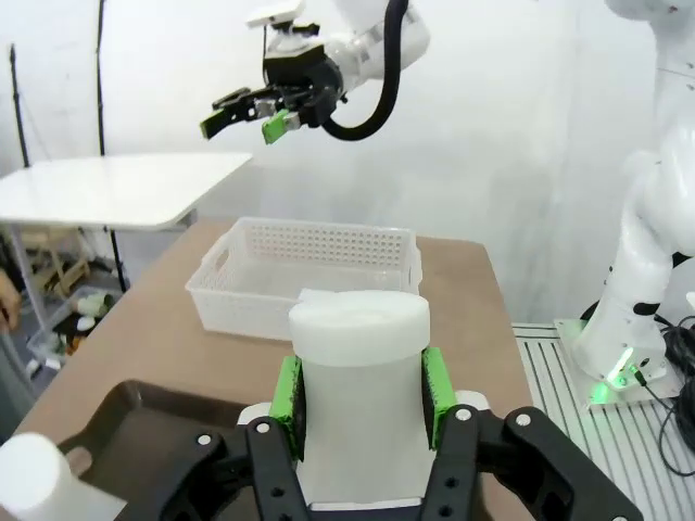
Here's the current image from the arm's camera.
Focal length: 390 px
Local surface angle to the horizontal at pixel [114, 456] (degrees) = 1
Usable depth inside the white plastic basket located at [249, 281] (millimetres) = 73
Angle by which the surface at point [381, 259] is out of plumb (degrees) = 2
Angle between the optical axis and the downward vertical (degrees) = 59
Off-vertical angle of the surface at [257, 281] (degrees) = 89
